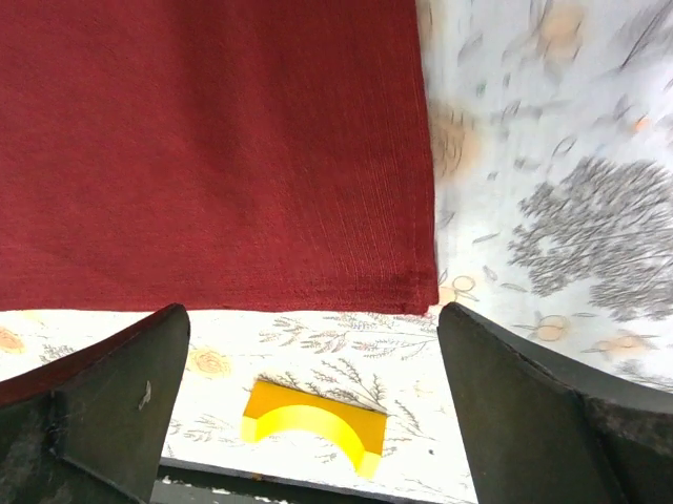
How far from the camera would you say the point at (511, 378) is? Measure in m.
0.096 m.
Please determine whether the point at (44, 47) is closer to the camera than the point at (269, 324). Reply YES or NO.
YES.
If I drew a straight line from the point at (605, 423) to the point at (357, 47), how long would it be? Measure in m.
0.122 m.
